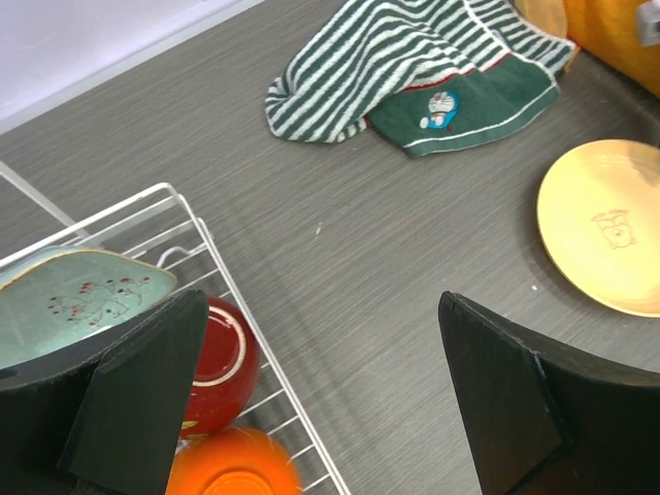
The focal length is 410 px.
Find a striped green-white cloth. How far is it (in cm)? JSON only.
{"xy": [440, 74], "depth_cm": 42.9}
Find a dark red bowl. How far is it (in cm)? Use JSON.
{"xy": [228, 365], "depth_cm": 28.8}
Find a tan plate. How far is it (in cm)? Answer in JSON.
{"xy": [599, 195], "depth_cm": 45.4}
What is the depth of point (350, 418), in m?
0.39
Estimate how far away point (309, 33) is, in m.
0.54
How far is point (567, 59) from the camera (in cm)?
47.8
